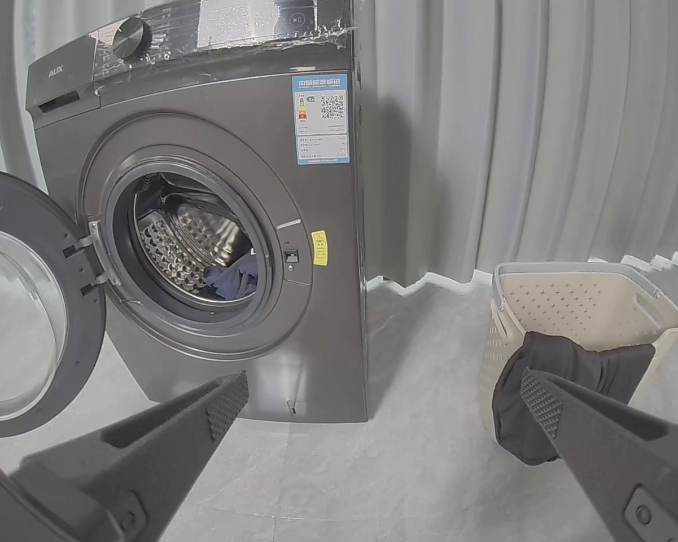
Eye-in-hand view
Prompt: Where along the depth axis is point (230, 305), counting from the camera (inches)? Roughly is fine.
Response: 23 in

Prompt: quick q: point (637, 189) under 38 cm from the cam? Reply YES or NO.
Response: NO

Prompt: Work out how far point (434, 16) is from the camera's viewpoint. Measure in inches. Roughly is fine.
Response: 25 in

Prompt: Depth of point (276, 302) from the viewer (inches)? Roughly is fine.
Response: 19 in

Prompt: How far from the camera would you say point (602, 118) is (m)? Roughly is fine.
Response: 0.72 m

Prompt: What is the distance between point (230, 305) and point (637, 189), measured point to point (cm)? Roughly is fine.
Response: 156 cm

